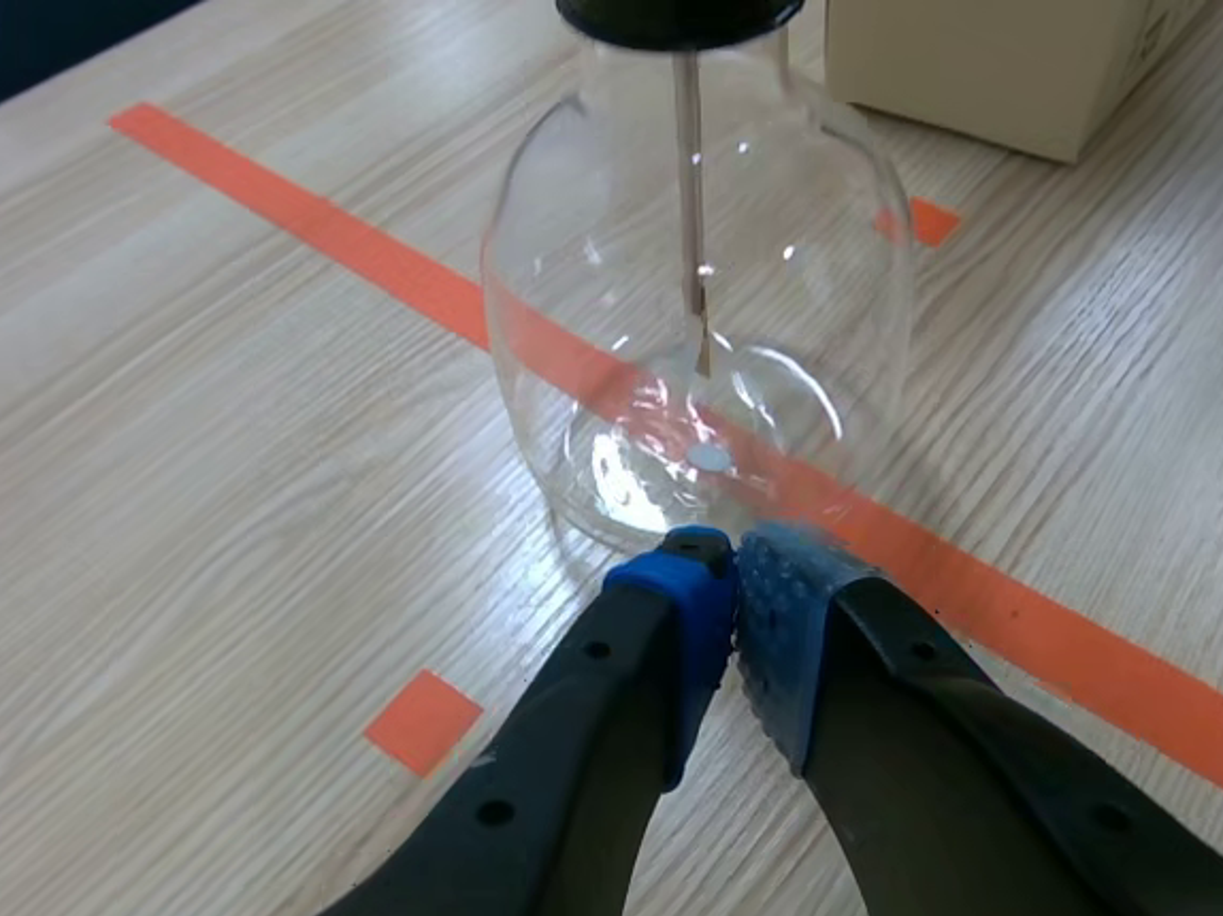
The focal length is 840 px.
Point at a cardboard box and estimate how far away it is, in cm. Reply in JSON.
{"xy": [1025, 75], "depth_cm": 26.2}
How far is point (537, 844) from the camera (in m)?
0.073
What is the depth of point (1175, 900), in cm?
6.5
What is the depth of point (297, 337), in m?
0.262
